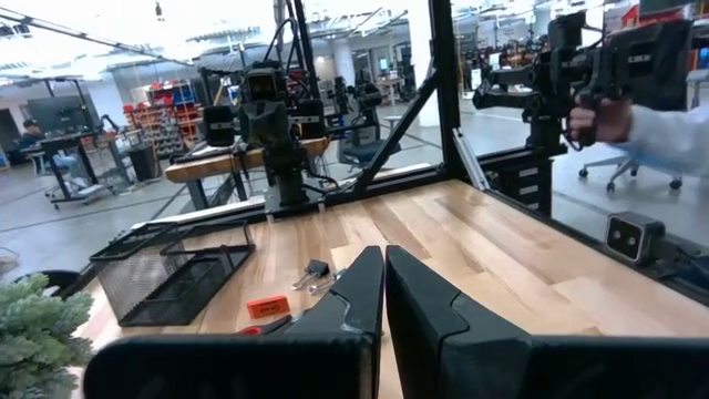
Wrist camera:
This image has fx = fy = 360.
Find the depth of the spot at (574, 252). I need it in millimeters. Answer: 447 millimeters.
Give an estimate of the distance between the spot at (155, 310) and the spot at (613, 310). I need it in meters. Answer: 0.517 meters.
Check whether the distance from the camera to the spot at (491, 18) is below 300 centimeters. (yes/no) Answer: No.
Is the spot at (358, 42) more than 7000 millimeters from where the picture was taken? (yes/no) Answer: No.
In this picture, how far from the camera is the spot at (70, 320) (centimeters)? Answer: 30.8 centimeters.
